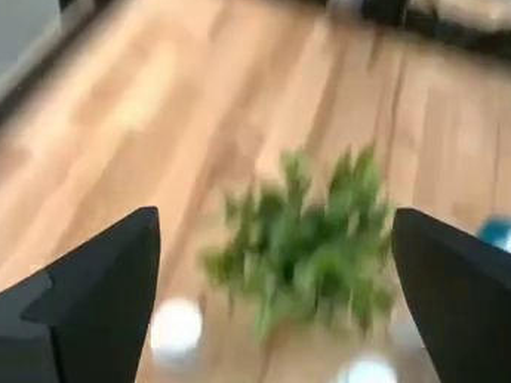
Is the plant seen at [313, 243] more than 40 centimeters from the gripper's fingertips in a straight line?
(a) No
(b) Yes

(a)

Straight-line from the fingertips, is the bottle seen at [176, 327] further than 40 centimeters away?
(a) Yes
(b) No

(b)

